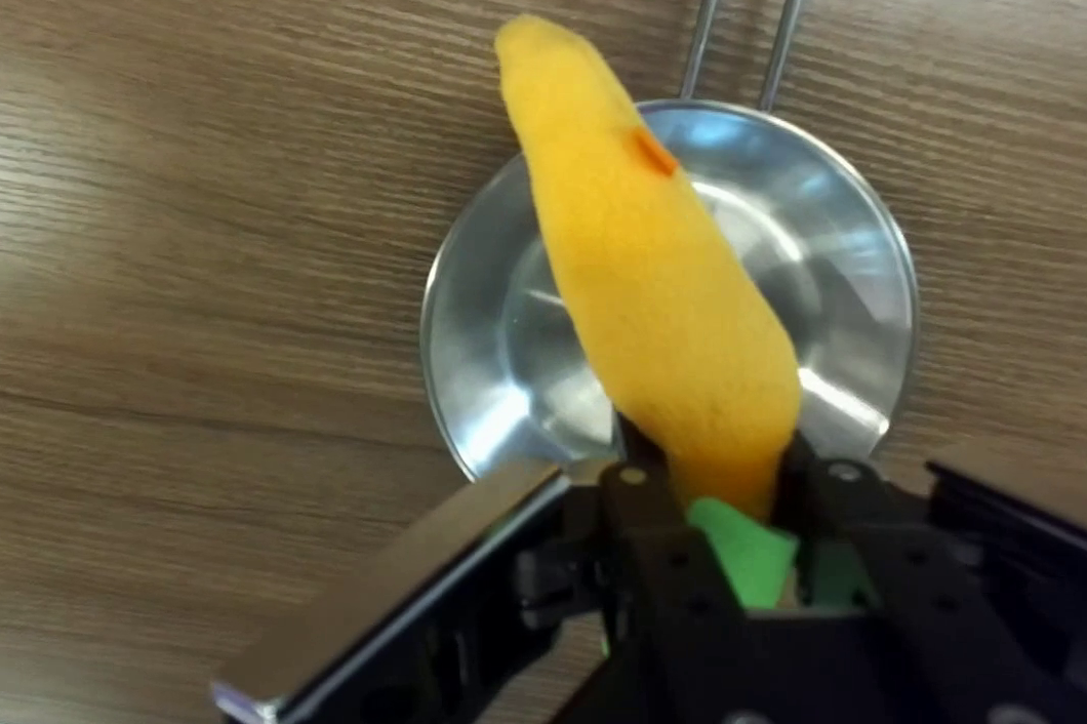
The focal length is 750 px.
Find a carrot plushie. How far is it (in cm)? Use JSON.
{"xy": [660, 284], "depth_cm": 14.6}
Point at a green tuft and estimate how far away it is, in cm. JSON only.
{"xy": [746, 550], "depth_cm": 9.9}
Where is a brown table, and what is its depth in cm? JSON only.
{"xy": [143, 294], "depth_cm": 24.5}
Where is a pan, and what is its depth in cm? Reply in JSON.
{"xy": [523, 416], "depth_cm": 24.8}
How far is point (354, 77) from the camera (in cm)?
21.8
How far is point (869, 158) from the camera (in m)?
0.22
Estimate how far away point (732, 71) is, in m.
0.21
